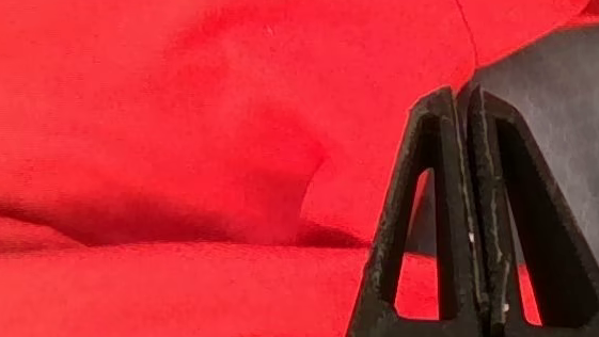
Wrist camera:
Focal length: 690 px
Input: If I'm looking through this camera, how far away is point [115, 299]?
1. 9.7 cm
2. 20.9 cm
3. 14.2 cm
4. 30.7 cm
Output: 2
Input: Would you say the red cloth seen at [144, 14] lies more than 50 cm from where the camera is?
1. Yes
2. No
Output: 2
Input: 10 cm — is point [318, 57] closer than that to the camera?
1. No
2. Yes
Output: 1
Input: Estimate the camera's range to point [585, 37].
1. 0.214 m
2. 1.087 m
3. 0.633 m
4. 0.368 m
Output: 1
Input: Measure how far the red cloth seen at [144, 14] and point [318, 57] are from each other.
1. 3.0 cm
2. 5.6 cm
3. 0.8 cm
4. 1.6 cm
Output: 2
